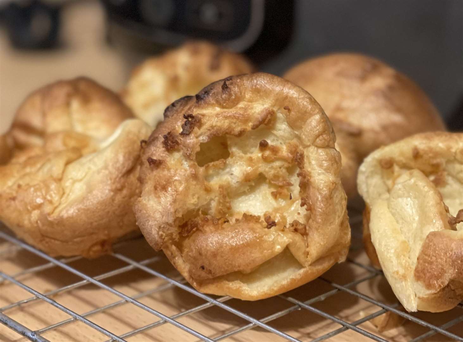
In reality, the crispy browned crust at pixel column 236, row 169 is 3.1 in wide.
